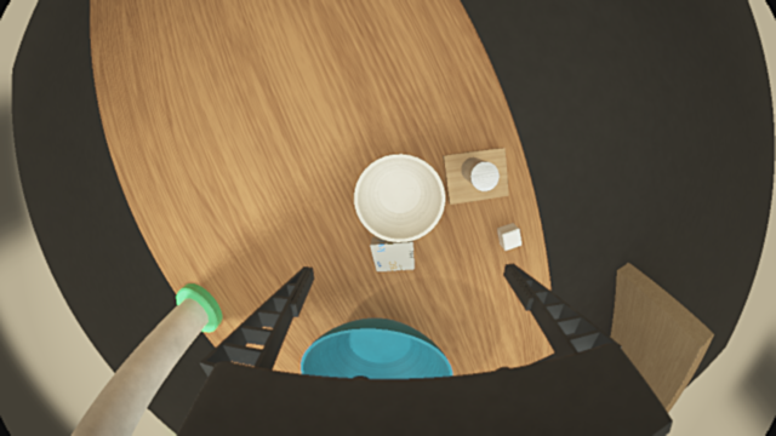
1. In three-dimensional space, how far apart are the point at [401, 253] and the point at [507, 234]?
12.1 cm
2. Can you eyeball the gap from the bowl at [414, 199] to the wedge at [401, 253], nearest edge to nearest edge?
0.8 cm
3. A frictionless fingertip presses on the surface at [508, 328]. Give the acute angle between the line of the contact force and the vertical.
0 deg
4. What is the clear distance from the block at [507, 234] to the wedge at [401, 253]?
10.1 cm
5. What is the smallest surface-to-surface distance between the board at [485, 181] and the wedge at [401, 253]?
5.5 cm
